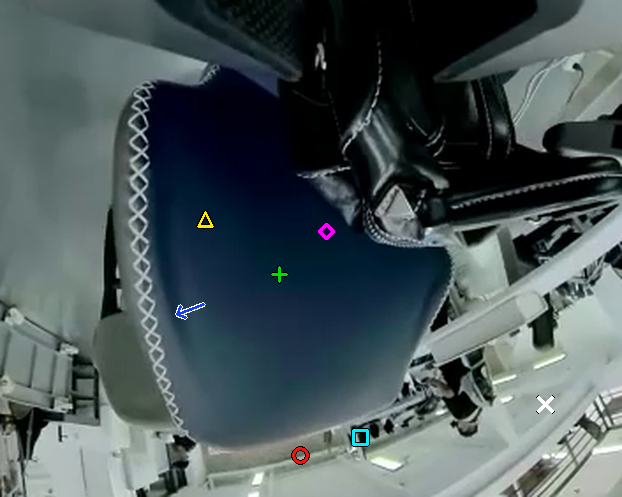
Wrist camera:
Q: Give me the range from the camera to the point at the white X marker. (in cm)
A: 293.9cm
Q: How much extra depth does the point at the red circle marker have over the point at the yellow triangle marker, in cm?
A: 430.8cm
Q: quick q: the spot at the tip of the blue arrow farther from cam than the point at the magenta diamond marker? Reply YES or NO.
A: NO
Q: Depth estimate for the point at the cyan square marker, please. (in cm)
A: 311.2cm
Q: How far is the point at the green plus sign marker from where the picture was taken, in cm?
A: 22.8cm
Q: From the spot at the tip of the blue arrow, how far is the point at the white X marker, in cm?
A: 519.0cm
